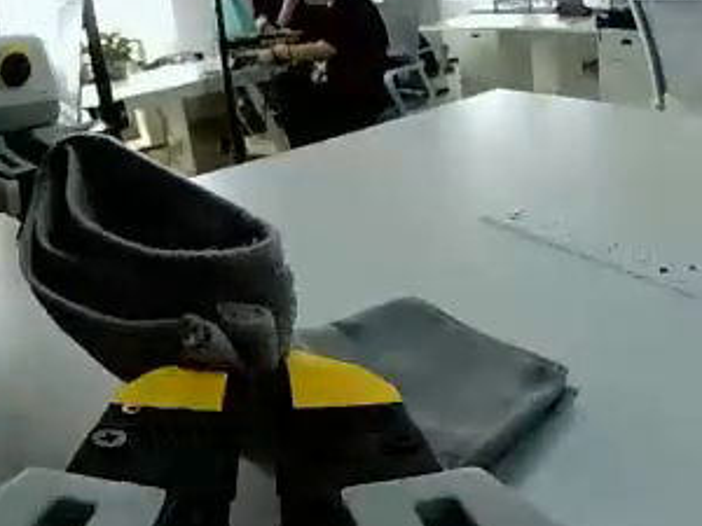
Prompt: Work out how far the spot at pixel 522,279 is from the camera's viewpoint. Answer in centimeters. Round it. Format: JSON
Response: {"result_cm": 46}

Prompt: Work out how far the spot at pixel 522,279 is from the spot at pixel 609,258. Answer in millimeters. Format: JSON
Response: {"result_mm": 101}

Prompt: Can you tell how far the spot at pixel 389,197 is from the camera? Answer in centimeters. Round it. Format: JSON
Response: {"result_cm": 67}

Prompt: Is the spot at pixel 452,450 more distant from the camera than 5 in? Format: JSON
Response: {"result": true}

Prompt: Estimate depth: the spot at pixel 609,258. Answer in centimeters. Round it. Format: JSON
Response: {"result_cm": 46}

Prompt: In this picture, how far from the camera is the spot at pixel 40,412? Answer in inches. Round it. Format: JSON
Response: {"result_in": 13}

